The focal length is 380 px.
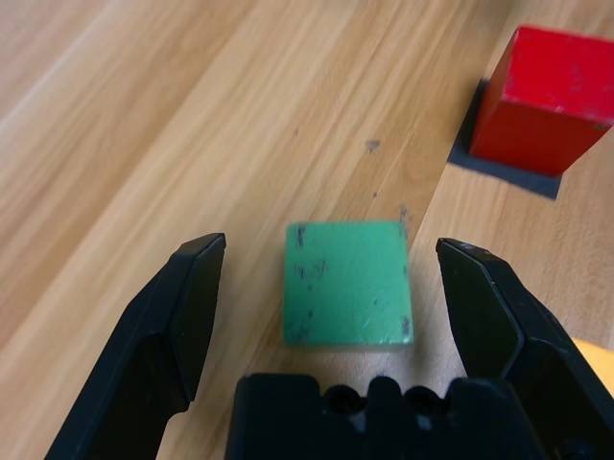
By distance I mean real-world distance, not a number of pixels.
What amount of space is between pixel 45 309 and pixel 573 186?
0.24m

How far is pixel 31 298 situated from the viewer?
0.17 meters

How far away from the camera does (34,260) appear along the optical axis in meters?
0.18

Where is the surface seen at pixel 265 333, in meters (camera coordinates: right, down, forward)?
(-0.017, 0.041, 0.153)

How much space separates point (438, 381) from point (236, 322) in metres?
0.08

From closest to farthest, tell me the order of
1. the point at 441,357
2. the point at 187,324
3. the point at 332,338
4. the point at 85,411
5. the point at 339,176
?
the point at 85,411 → the point at 187,324 → the point at 332,338 → the point at 441,357 → the point at 339,176

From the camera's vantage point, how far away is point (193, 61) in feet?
0.70

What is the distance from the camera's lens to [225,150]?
0.19m

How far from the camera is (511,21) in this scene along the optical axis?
203mm

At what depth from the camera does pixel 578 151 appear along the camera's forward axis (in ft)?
0.49

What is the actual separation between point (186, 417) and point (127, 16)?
0.23m

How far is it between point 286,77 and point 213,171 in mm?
66

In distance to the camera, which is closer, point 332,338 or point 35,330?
point 332,338

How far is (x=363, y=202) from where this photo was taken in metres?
0.17

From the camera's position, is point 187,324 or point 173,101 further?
point 173,101

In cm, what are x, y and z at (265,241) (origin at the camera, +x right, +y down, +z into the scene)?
(-1.9, 0.4, 16.9)

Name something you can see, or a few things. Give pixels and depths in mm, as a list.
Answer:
- green block (347, 281): 118 mm

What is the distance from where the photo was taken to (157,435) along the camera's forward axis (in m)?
0.08
